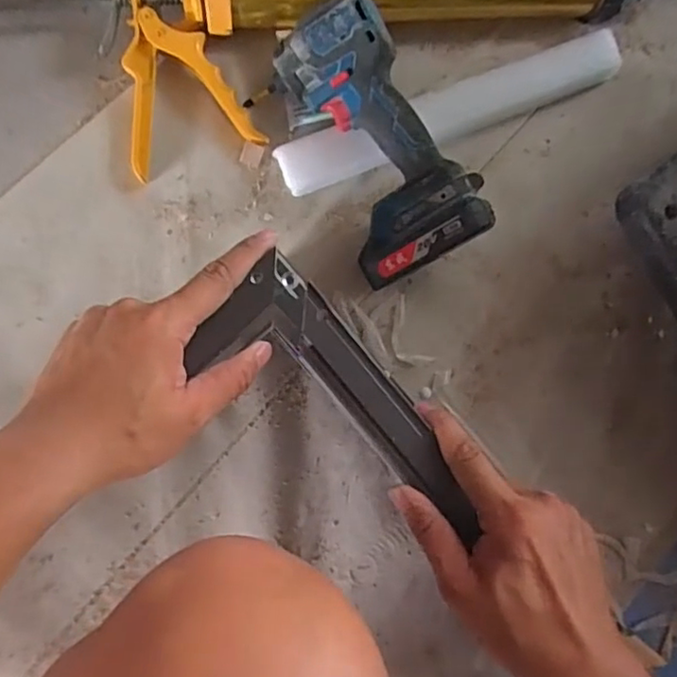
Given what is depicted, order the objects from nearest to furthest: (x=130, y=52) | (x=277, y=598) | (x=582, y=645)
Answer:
(x=277, y=598)
(x=582, y=645)
(x=130, y=52)

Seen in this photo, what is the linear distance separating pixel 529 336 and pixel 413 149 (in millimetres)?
217

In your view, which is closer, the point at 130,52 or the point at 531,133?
the point at 130,52

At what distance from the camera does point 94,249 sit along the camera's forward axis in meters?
0.533

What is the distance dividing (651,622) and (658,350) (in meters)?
0.270

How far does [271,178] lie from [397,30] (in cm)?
18.5

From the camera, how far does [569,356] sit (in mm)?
597

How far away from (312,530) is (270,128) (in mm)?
373

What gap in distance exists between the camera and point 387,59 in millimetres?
496

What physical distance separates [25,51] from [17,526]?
0.436 metres

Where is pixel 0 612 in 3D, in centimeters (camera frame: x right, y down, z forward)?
(-28.7, 23.2, 51.2)

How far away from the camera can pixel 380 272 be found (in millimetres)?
509

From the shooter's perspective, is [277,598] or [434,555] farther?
[434,555]

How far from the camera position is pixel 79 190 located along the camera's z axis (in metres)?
0.530

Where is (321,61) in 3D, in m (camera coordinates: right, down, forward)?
(-0.014, -0.228, 0.496)

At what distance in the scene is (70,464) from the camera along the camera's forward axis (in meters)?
0.308

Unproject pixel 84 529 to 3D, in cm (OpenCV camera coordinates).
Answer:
(-22.5, 16.8, 53.4)

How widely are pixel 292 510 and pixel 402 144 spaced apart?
0.338 m

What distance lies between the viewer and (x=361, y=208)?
0.567 metres

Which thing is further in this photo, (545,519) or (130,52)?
(130,52)

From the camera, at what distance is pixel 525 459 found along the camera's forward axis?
59.3 centimetres

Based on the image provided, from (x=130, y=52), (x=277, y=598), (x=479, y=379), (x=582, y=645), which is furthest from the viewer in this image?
(x=479, y=379)

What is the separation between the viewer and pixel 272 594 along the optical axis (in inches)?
8.66
